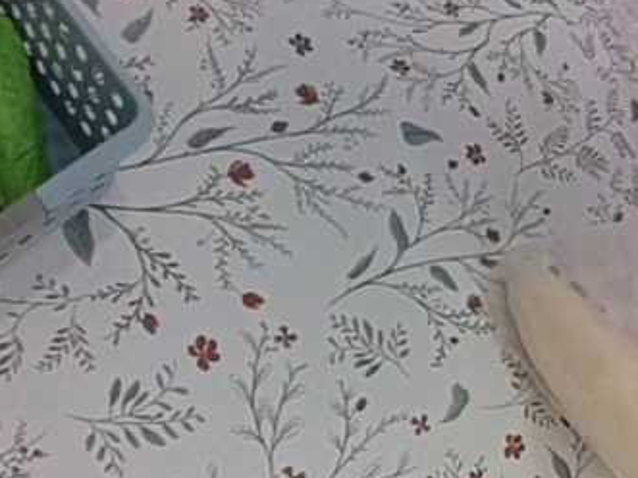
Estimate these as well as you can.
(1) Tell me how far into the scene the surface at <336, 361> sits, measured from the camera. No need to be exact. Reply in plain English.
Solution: The range from the camera to the surface at <336, 361> is 36 centimetres.
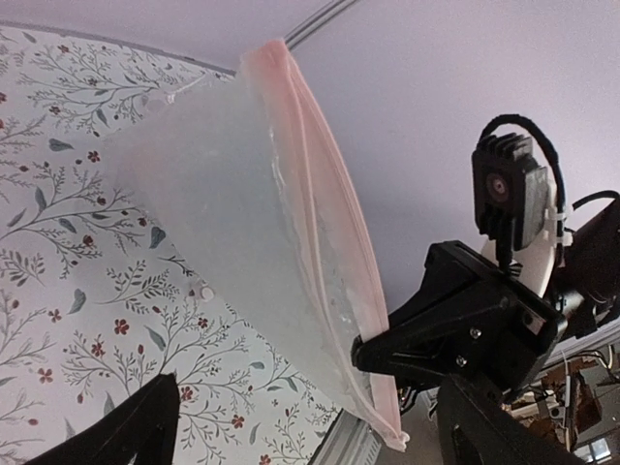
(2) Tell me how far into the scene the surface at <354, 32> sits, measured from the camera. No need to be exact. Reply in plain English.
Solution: The range from the camera to the surface at <354, 32> is 70 centimetres.
